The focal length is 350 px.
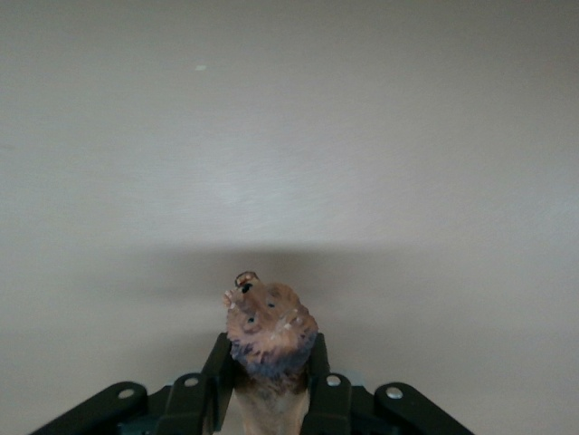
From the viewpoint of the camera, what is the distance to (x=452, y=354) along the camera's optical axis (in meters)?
0.226

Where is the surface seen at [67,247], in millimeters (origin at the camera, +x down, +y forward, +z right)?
(16, 212, -137)

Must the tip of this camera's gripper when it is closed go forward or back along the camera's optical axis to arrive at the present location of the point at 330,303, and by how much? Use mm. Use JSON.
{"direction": "forward", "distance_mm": 58}

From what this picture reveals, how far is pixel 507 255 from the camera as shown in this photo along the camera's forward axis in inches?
9.04

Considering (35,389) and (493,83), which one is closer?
(35,389)

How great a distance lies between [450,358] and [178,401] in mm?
187

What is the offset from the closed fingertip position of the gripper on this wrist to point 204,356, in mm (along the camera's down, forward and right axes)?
(22, 52, -44)

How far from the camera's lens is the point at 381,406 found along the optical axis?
0.105 meters

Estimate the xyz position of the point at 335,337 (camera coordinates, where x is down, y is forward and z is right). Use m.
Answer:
(0.073, 0.222, 0.027)

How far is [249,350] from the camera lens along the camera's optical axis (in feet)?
0.424

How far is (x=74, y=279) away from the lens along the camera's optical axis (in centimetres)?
21.2

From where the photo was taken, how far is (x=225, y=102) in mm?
218

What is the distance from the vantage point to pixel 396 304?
22.4 centimetres

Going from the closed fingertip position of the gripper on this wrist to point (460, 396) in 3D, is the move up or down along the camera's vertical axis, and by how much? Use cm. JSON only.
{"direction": "down", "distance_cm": 5.2}

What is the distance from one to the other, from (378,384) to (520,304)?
10.8 cm

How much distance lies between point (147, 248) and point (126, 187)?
0.040 meters

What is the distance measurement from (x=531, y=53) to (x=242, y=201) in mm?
215

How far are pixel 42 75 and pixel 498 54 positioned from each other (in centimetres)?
28.9

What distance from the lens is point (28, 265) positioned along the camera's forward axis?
21.0 cm

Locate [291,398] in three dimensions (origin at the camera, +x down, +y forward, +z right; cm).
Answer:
(7.3, 14.4, 0.0)

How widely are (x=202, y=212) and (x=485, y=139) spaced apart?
0.190m

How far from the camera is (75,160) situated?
0.212 meters

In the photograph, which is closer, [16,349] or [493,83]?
[16,349]

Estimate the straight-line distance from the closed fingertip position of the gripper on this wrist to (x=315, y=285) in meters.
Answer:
0.066
